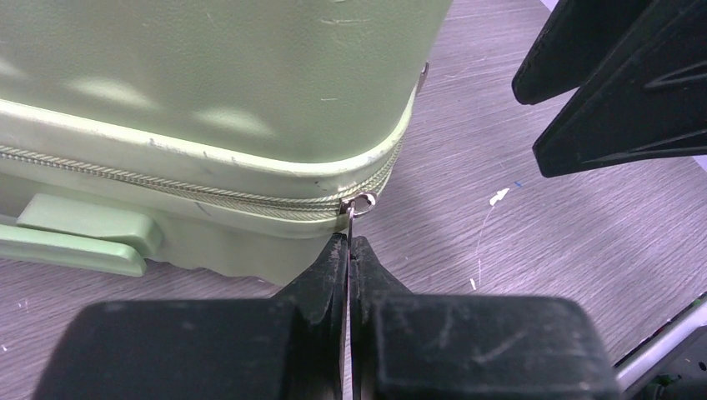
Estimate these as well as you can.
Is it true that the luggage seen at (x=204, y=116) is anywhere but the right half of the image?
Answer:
yes
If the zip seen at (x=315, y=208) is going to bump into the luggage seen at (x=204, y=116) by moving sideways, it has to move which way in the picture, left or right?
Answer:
left
